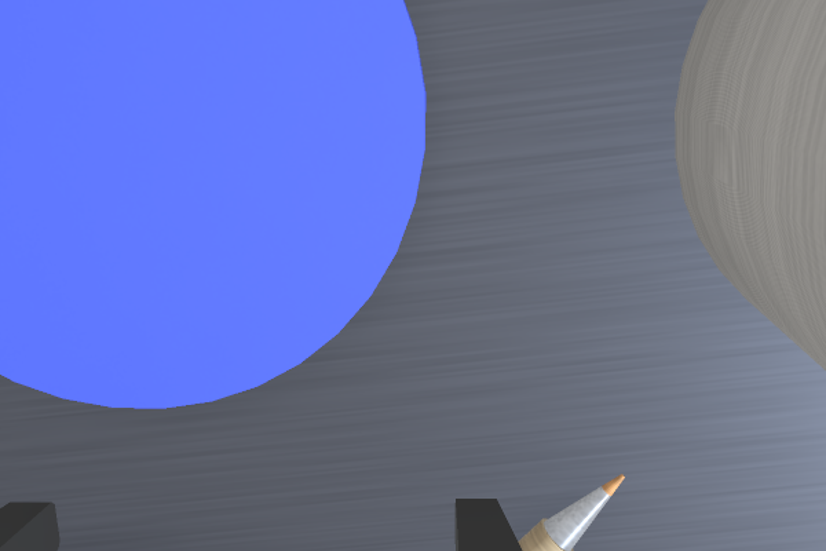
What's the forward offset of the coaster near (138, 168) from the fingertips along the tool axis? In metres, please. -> About 0.022m, forward only.
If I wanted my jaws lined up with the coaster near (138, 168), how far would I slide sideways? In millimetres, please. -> It's 20mm to the left.
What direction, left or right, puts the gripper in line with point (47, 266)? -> Going by the photo, left.
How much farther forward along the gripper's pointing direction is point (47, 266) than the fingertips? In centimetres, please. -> 2.2cm ahead.
